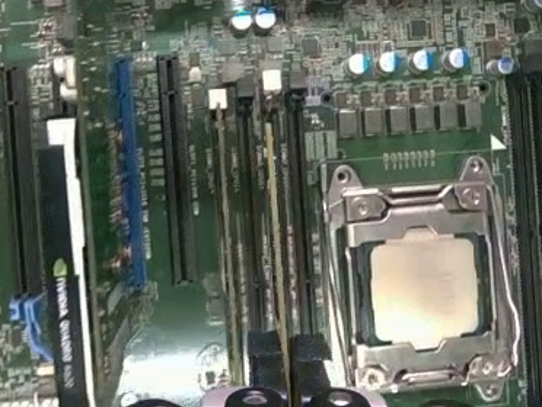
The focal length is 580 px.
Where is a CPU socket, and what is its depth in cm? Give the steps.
Pixel: (424, 315)
Edges: (417, 184), (428, 385)
Span in pixels = sqrt((428 - 417)^2 + (385 - 184)^2) = 201 px
Actual span ≈ 8.3 cm
Depth = focal length * actual span / span in pixels = 580 * 8.3 / 201 = 24.0 cm
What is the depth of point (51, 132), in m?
0.170
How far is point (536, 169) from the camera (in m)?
0.242
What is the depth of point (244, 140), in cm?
23.1
